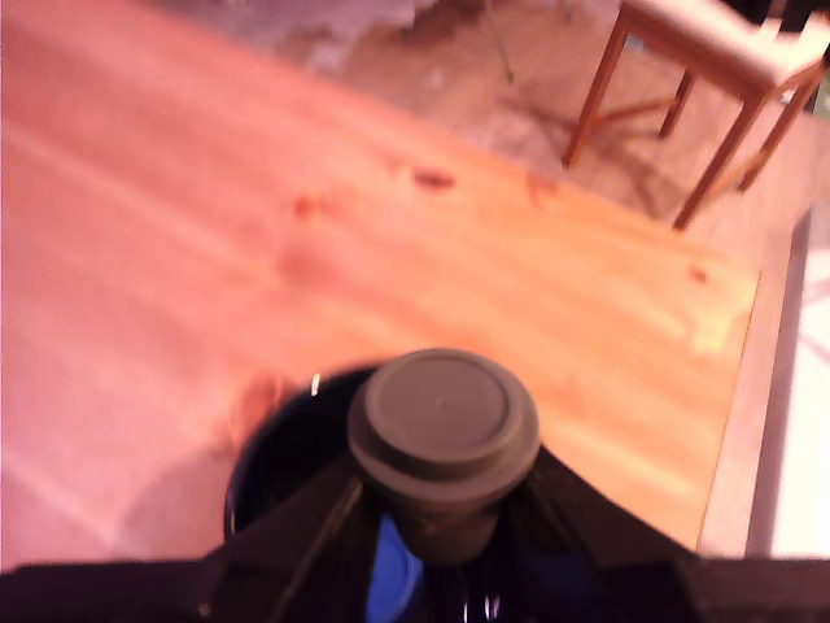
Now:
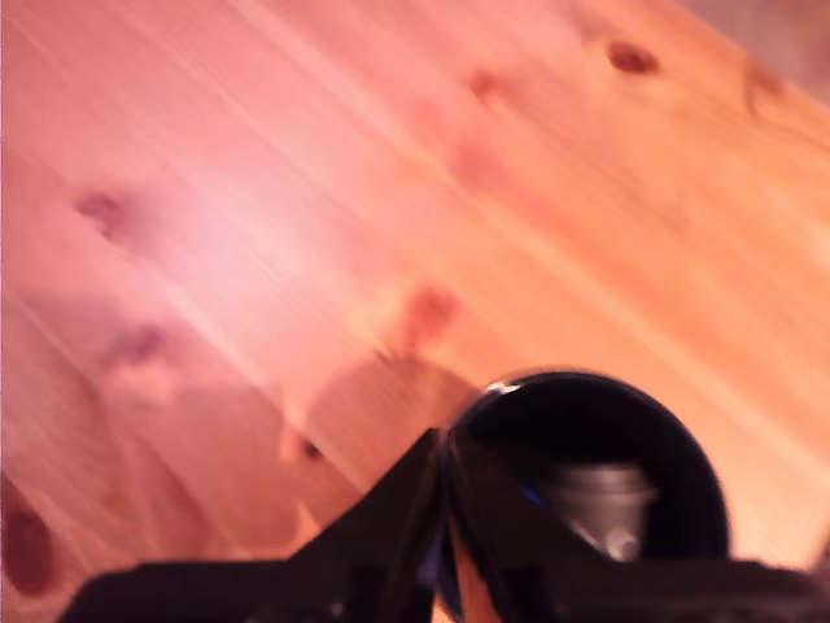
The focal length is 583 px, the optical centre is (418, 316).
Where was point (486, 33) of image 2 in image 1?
[303, 168]
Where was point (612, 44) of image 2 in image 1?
[415, 170]
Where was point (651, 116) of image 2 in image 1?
[455, 217]
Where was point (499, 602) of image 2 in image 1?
on the gripper
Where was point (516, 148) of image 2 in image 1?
[340, 251]
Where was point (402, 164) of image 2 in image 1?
[229, 274]
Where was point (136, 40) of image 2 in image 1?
out of view
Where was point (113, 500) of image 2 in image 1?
out of view
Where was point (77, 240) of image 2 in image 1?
out of view
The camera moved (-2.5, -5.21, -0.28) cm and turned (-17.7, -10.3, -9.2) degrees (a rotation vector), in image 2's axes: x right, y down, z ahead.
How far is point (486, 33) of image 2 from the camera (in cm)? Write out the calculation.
In image 1: (303, 168)
Lens distortion: small
With the camera's turn undone = (303, 168) rotated by (17.7, 10.3, 9.2) degrees = (445, -53)
Parallax in y = -53 - 33 = -86 px
Pixels from centre = -53 - 316 = -369 px
Depth = (focal length · move down - pixels from centre · move ahead) / parallax = (583 · (-5.21) - (-369) · (-0.28)) / (-86) = (-3037.43 - 103.32) / (-86) = -3140.75 / (-86) = 36.5 cm
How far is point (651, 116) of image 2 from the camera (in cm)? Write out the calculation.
In image 1: (455, 217)
Lens distortion: small
With the camera's turn undone = (455, 217) rotated by (17.7, 10.3, 9.2) degrees = (607, 26)
Parallax in y = 26 - 116 = -90 px
Pixels from centre = 26 - 316 = -290 px
Depth = (focal length · move down - pixels from centre · move ahead) / parallax = (583 · (-5.21) - (-290) · (-0.28)) / (-90) = (-3037.43 - 81.2) / (-90) = -3118.63 / (-90) = 34.7 cm
